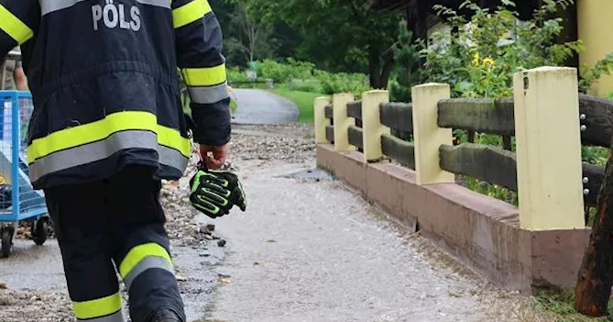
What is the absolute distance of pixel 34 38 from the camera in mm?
3796

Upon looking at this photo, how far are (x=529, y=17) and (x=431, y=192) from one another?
10808 mm

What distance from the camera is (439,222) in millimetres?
7797

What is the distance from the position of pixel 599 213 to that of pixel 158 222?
7.61ft

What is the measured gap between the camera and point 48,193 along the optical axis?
12.5 ft

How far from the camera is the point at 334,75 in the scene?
198ft

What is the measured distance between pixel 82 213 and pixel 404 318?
2.26 metres

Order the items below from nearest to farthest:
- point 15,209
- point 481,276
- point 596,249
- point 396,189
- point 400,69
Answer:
point 596,249 → point 481,276 → point 15,209 → point 396,189 → point 400,69

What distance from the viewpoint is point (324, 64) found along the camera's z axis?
113 ft

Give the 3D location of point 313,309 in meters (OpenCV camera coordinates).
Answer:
(0.04, 0.79, 5.92)

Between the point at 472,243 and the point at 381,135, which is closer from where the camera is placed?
the point at 472,243

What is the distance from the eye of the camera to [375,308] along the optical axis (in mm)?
5852

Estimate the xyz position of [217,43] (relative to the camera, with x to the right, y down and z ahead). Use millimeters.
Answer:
(-323, -426, 4017)

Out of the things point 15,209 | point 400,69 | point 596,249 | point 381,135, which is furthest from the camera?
point 400,69

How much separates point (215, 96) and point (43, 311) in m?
2.22

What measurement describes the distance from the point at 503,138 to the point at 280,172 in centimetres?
869

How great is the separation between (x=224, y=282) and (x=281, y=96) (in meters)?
42.5

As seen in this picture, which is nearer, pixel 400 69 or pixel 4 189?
pixel 4 189

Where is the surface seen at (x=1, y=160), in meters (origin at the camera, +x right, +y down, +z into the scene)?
(-2.29, -0.01, 8.34)

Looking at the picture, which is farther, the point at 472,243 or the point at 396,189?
the point at 396,189

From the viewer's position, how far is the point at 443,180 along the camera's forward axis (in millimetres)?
8544

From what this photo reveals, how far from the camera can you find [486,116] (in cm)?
667

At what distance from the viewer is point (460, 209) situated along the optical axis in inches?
281
